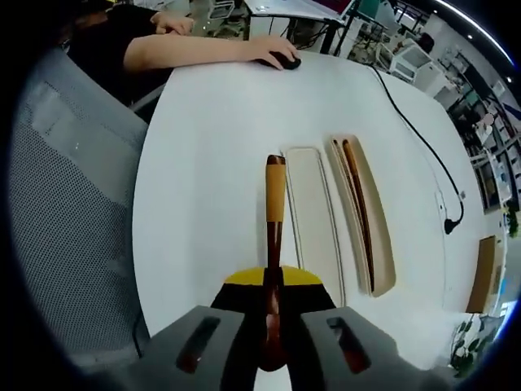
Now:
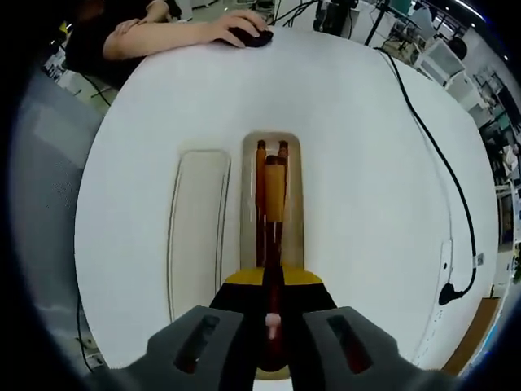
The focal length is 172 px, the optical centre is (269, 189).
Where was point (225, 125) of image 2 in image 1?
[303, 130]
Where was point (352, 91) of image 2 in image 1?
[361, 104]
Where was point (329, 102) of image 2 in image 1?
[352, 113]
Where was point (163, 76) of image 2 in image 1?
[215, 87]
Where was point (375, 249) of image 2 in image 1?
[400, 195]
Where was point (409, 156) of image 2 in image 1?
[401, 142]
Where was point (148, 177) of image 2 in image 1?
[254, 170]
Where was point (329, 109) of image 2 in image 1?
[354, 118]
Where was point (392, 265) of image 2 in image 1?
[410, 204]
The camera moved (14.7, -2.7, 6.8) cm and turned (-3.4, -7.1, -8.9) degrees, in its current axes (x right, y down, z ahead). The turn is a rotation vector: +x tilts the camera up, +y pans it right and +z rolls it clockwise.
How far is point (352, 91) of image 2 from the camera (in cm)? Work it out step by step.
Match in image 1: (361, 104)
Lens distortion: too large to triangulate
Depth: about 20.0 cm
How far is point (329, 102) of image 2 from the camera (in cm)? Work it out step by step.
Match in image 1: (352, 113)
Lens distortion: too large to triangulate
Depth: about 19.0 cm
